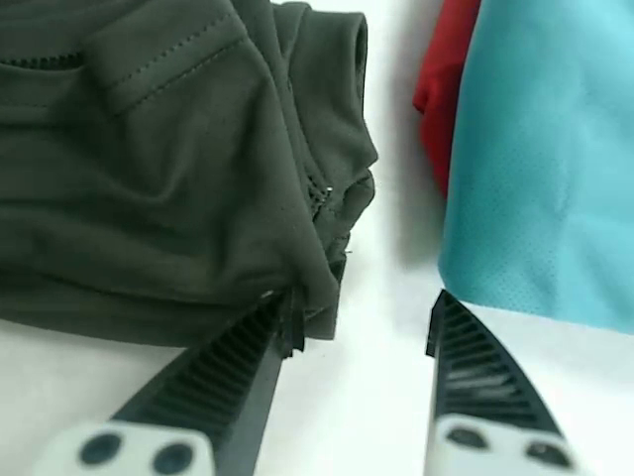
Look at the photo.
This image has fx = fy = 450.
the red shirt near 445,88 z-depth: 14.0cm.
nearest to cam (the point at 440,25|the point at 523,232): The point at 523,232.
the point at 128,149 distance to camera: 12.6cm.
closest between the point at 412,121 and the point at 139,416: The point at 139,416.
